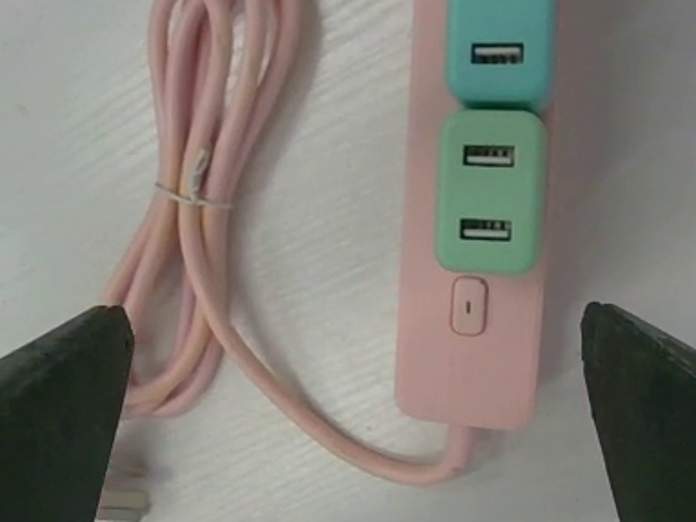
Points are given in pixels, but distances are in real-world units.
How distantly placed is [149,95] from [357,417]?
0.140 meters

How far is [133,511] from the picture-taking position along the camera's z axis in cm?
30.5

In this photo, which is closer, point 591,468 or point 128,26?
point 591,468

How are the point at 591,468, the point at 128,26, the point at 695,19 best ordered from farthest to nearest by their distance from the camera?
1. the point at 128,26
2. the point at 591,468
3. the point at 695,19

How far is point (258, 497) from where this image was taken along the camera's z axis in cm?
29.5

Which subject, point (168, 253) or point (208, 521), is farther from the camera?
point (208, 521)

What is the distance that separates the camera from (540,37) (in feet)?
0.598

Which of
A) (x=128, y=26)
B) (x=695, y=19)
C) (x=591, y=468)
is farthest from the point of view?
(x=128, y=26)

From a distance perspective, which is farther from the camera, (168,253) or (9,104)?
(9,104)

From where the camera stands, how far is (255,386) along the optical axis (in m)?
0.291

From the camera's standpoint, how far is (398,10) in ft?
0.861

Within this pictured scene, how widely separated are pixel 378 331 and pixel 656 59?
0.128 meters

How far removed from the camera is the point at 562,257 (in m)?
0.258

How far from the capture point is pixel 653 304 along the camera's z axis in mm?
253

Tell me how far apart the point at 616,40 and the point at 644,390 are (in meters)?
0.164

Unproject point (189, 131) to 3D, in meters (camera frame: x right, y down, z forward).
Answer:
(-0.053, -0.044, 0.263)

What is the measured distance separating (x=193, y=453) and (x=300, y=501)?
45 millimetres

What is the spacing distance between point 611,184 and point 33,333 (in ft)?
0.737

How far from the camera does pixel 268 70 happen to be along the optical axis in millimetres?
262

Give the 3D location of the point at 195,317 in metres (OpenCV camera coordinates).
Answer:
(-0.055, 0.020, 0.286)

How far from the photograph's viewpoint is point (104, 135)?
295mm

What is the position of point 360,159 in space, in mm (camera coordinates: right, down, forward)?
(5, -35, 271)

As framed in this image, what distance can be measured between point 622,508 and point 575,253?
13.9cm
